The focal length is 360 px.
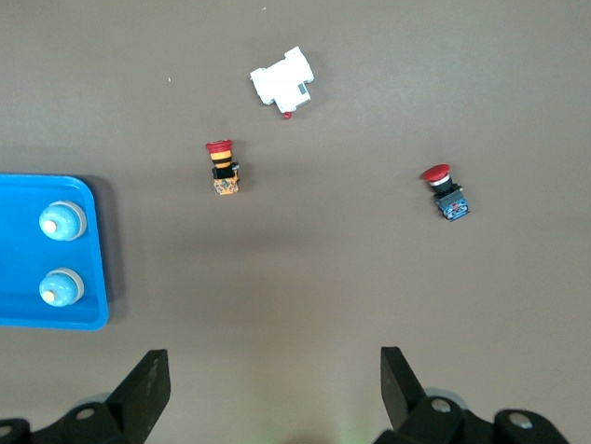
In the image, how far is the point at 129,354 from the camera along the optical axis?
25.88 inches

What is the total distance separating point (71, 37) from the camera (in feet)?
1.698

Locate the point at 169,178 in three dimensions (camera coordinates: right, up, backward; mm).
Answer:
(-197, 67, -563)

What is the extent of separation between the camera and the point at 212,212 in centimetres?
57.2

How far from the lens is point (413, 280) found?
0.575 meters

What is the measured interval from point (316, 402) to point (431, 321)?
256 millimetres

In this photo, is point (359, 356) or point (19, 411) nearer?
point (359, 356)

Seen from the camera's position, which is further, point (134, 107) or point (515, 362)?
point (515, 362)

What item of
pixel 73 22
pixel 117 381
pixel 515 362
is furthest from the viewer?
pixel 117 381

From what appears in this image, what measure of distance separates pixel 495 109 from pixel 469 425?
1.663 feet

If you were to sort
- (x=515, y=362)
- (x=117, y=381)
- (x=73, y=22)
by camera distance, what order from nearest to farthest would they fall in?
1. (x=73, y=22)
2. (x=515, y=362)
3. (x=117, y=381)

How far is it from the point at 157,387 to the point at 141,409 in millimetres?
14

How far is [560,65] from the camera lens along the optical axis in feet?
1.564

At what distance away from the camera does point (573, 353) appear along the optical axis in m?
0.587

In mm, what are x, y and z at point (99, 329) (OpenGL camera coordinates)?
(-354, -194, -648)

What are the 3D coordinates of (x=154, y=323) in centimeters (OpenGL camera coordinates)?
(-24.9, -17.9, -63.5)

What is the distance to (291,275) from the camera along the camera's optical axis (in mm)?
590

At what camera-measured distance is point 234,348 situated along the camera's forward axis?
0.636 m

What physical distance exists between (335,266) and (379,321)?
124 millimetres

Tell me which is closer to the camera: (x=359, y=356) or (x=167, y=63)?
(x=167, y=63)

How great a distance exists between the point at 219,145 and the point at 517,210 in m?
0.450

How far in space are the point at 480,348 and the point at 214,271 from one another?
463 mm

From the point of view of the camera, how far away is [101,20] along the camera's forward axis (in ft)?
1.669
